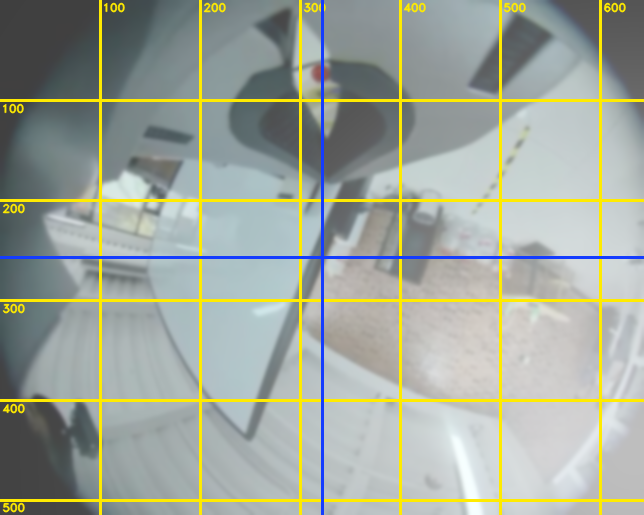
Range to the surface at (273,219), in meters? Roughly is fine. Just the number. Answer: 0.3
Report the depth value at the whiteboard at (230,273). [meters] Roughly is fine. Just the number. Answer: 0.3
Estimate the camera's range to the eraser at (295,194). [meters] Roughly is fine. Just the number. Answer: 0.2
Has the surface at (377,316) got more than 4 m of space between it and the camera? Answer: No
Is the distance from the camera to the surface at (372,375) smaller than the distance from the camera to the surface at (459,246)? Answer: No
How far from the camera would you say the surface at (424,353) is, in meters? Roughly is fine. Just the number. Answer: 1.8
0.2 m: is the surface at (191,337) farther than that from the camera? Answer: Yes
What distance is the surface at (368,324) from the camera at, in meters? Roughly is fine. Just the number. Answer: 2.1
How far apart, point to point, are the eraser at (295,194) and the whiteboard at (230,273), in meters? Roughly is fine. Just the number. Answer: 0.2
